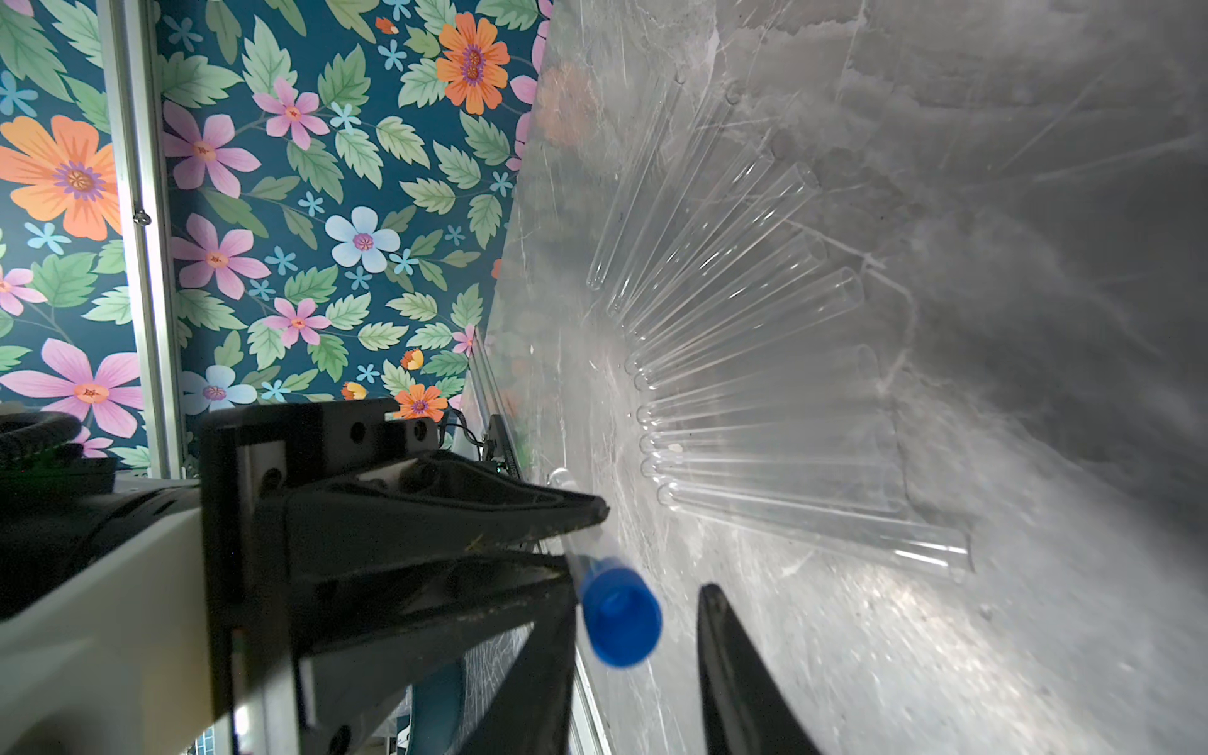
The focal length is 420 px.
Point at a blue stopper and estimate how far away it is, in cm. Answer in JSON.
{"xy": [623, 615], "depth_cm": 8.9}
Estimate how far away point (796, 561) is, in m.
0.18
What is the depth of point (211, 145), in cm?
50.1
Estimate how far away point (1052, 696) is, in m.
0.11
